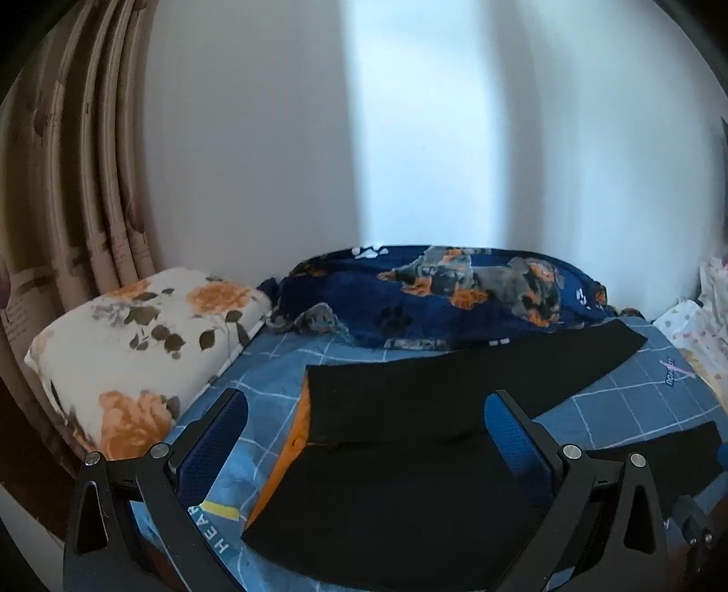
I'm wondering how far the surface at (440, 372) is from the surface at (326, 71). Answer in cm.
75.0 centimeters.
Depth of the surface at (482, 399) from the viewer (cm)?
40.8 centimeters.
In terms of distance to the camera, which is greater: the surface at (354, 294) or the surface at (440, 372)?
The surface at (354, 294).
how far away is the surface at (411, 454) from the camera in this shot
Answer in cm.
31.7 centimeters.
